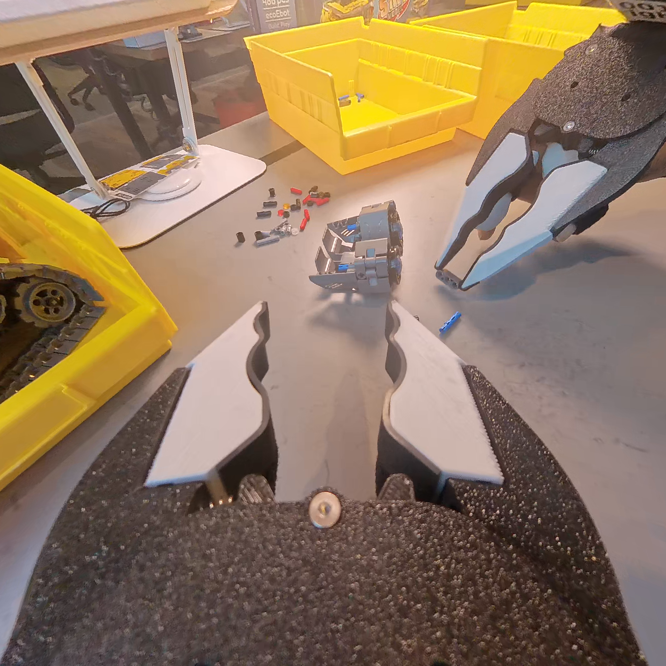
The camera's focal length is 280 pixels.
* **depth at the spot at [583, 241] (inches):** 10
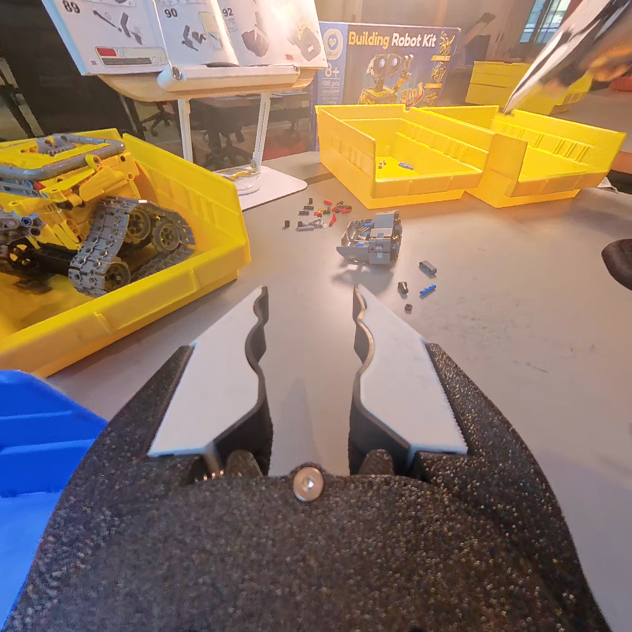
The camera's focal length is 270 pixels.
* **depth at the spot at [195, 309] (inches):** 11
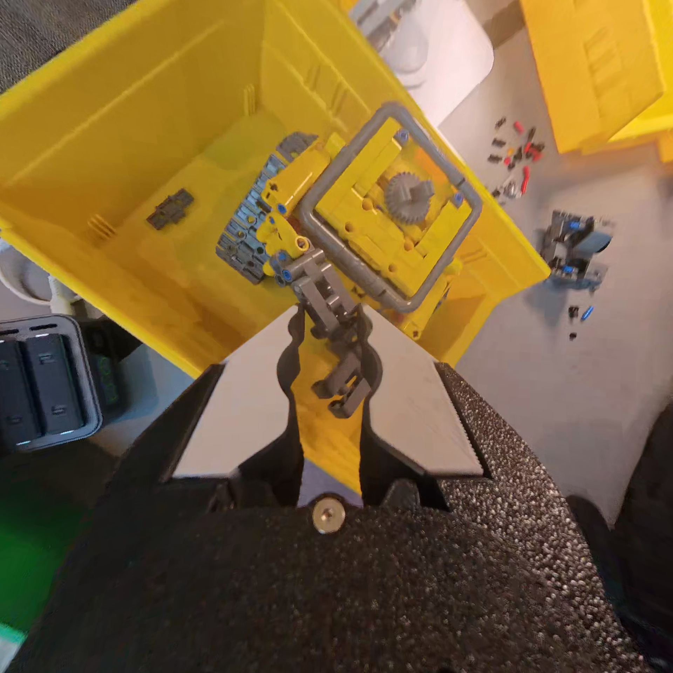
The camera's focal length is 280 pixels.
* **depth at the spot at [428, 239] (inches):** 6
